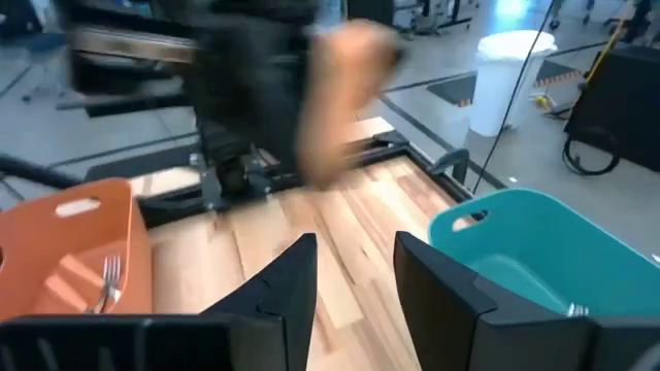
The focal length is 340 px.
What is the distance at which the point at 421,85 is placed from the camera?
313.7cm

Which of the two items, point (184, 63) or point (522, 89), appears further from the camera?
point (522, 89)

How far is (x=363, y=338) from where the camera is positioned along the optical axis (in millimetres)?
419

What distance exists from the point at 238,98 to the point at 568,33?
5.10 meters

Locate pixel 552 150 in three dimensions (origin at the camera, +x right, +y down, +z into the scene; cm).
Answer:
(146.9, -24.1, 218.3)

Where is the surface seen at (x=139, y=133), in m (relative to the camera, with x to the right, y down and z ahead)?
(-1.446, -0.416, 2.556)

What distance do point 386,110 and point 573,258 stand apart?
2479 mm

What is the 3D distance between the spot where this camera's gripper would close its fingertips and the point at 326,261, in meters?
0.42

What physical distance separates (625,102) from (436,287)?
2.53m

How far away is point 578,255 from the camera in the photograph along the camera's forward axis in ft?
1.33

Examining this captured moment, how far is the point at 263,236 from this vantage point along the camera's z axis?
1.864 ft

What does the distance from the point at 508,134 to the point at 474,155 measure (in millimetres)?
395

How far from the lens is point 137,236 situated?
1.508ft

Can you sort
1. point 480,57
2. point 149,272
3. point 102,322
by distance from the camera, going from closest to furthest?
point 102,322 < point 149,272 < point 480,57

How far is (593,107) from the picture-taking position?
202.6 centimetres

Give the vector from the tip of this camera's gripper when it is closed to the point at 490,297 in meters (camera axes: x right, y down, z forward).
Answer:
(0.021, 0.003, -0.044)

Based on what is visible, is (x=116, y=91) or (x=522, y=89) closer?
(x=116, y=91)

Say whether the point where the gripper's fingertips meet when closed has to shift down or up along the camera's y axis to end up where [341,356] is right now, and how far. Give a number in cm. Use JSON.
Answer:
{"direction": "down", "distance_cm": 18.5}

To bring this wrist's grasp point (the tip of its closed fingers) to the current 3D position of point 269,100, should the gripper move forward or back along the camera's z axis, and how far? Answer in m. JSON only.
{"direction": "forward", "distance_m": 0.038}

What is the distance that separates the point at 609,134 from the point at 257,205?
91.11 inches

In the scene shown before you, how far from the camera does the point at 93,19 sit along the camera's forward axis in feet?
0.46

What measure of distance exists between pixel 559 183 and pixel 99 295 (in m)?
2.21

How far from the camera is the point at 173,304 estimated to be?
472 millimetres

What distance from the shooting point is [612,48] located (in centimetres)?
191.6

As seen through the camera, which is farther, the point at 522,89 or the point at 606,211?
the point at 522,89

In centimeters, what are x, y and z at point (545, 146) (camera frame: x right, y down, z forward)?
(144.6, -27.3, 222.2)

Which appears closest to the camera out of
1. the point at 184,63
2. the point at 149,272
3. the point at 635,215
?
the point at 184,63
